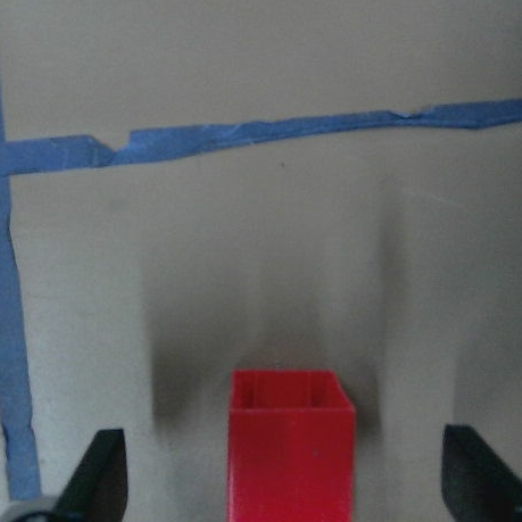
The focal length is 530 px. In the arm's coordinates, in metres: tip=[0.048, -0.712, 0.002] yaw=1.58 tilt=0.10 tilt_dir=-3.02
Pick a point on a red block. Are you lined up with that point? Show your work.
Red block: pixel (291, 442)
Going straight down, the gripper lands at: (282, 443)
Offset right in the image ≈ 0.001 m
Offset up in the image ≈ 0.011 m
Image right, in the arm's axes = (cos(yaw), sin(yaw)) = (cos(1.58), sin(1.58)) = (-0.009, 1.000)
Image up, in the arm's axes = (-sin(yaw), cos(yaw)) = (-1.000, -0.009)
Move = offset right × image right + offset up × image up = 0.001 × (-0.009, 1.000) + 0.011 × (-1.000, -0.009) = (-0.011, 0.001) m
Goal = tip + move = (0.048, -0.712) + (-0.011, 0.001) = (0.037, -0.711) m
Length of the move = √((-0.011)² + 0.001²) = 0.011 m
Lined up (within 0.02 m)? 0.011 < 0.02, so yes
